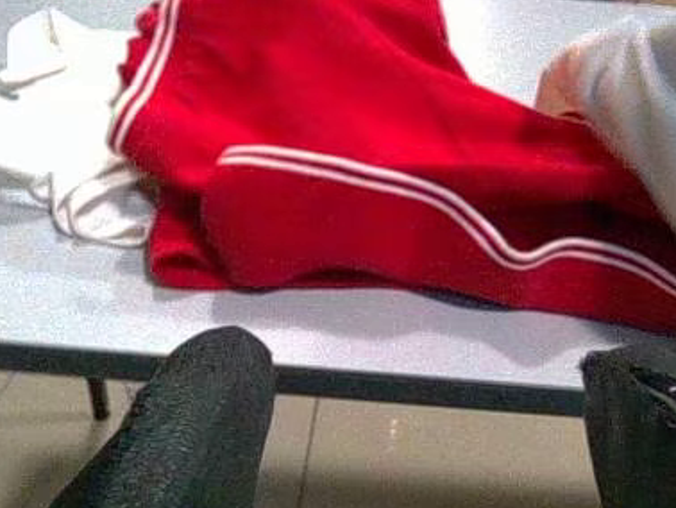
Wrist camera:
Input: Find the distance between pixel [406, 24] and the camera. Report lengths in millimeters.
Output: Around 373 millimeters.
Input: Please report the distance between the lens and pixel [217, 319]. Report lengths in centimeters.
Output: Depth: 29.7 centimeters.
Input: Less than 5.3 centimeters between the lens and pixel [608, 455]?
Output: No
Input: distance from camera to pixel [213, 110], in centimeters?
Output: Looks like 34.3 centimeters.
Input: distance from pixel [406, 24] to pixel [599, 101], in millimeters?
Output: Around 112 millimeters.
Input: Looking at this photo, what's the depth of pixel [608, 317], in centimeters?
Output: Pixel [608, 317] sits about 29.5 centimeters away.
